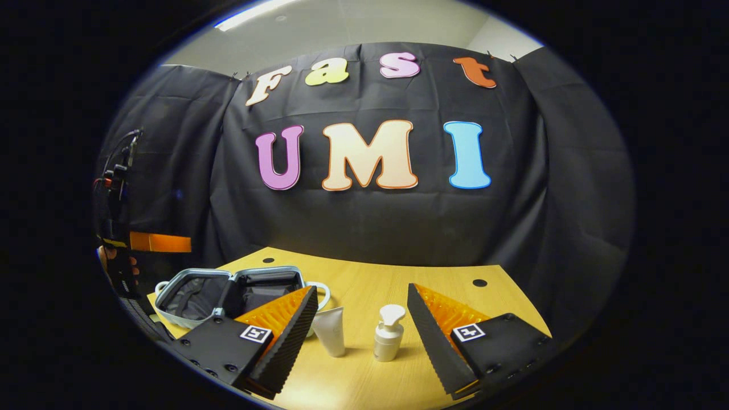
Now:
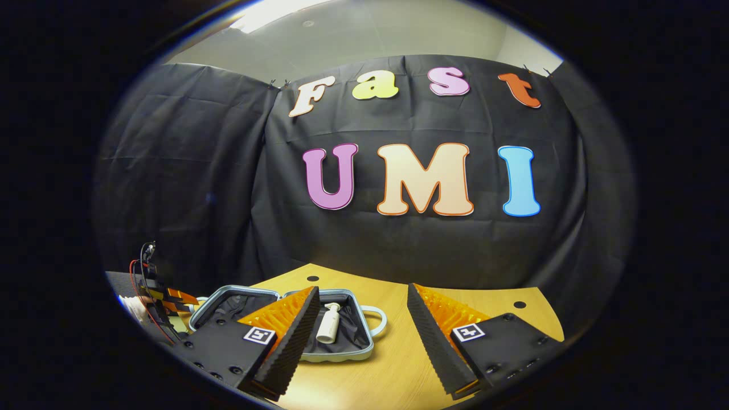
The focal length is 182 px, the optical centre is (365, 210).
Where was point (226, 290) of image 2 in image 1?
[186, 274]
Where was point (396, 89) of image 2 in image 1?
[347, 74]
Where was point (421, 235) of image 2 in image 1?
[367, 210]
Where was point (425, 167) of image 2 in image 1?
[368, 143]
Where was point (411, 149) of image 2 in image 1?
[355, 127]
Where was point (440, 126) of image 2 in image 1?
[386, 105]
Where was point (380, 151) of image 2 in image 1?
[325, 131]
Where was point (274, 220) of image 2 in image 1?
[232, 207]
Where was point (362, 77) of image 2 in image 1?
[316, 65]
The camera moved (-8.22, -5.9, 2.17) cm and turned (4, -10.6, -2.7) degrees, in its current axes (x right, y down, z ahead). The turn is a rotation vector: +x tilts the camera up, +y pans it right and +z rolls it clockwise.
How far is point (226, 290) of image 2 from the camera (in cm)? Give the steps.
In image 1: (186, 274)
Lens distortion: too large to triangulate
Depth ≈ 43.2 cm
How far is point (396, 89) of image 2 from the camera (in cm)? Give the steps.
In image 1: (347, 74)
Lens distortion: too large to triangulate
Depth ≈ 74.1 cm
